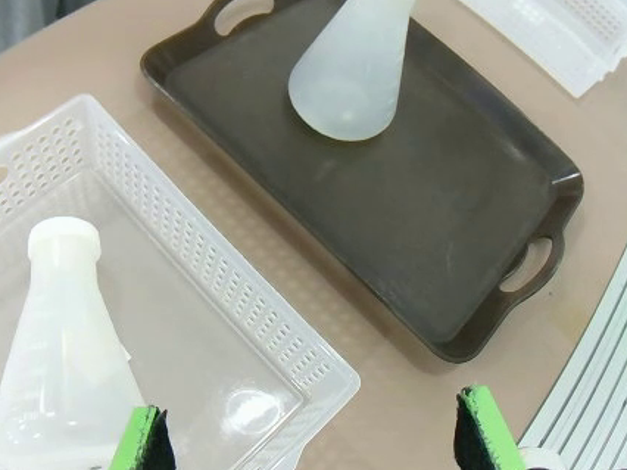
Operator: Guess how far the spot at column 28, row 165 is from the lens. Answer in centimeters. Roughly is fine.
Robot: 36
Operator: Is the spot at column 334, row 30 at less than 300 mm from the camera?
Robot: no
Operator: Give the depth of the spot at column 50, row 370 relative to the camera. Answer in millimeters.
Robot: 275
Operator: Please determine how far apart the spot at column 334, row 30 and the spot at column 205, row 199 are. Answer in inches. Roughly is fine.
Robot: 7
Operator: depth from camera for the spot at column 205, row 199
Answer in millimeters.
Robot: 434
